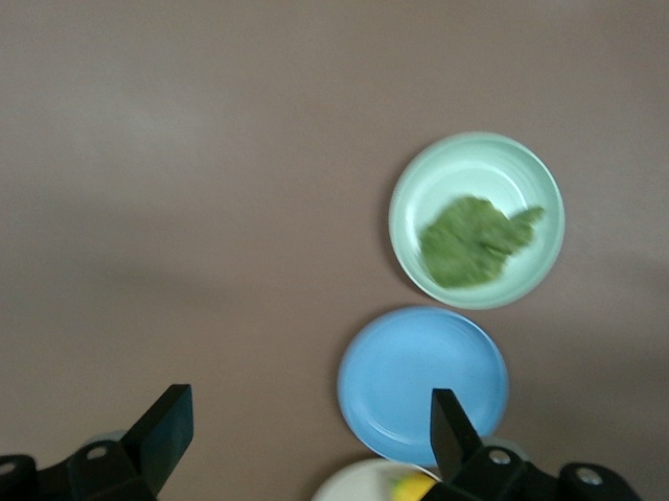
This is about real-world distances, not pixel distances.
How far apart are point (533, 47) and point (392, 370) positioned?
1.355ft

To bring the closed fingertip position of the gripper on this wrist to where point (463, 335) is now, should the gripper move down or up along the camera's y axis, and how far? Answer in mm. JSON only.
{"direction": "down", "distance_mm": 36}

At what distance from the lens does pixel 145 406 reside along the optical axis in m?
0.50

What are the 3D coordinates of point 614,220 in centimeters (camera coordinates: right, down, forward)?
(33.2, -4.1, 48.3)

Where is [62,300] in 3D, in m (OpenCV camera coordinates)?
(-0.332, 0.054, 0.484)

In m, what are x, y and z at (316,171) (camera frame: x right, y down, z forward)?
(-0.025, -0.097, 0.470)

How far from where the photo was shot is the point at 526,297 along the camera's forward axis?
1.621 feet

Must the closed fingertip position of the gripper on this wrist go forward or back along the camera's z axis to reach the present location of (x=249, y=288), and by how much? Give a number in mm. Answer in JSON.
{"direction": "forward", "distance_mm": 320}

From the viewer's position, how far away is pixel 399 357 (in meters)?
0.49

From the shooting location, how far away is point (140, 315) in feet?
1.60

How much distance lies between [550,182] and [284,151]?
1.020 ft

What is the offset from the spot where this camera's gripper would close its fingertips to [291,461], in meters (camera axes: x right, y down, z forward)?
(-0.049, 0.200, 0.345)

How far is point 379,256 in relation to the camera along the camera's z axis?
481 mm

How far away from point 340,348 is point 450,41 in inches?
14.99

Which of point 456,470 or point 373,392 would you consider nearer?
point 456,470

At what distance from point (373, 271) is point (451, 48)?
0.27 meters

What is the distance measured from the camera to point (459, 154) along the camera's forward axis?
1.554 ft

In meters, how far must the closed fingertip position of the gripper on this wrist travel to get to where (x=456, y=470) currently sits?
0.07

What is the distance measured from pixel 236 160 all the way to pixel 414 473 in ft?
1.43

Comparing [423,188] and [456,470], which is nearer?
[456,470]

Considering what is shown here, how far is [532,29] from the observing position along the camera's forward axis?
0.46m

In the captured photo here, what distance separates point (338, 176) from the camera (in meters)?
0.47

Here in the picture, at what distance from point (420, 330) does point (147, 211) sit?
0.35 m

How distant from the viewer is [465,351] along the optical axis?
493 mm
